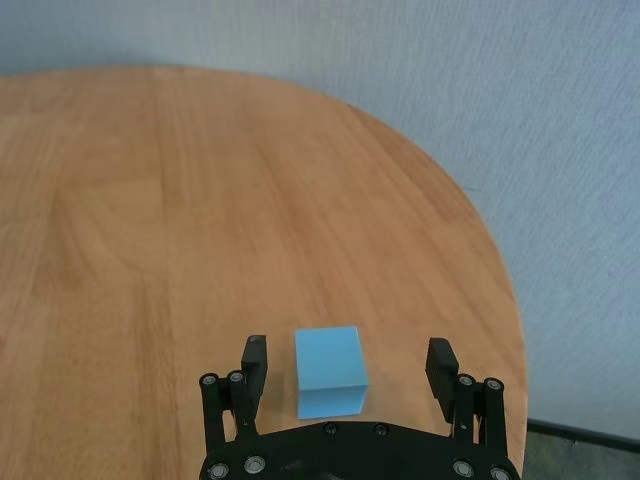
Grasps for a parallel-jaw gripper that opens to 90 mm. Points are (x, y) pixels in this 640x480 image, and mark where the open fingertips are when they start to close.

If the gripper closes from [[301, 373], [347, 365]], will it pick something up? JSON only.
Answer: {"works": false, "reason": "too_narrow"}

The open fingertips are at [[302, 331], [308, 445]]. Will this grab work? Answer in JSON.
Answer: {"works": true}

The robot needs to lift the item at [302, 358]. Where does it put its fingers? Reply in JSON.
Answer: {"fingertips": [[271, 383], [380, 377]]}

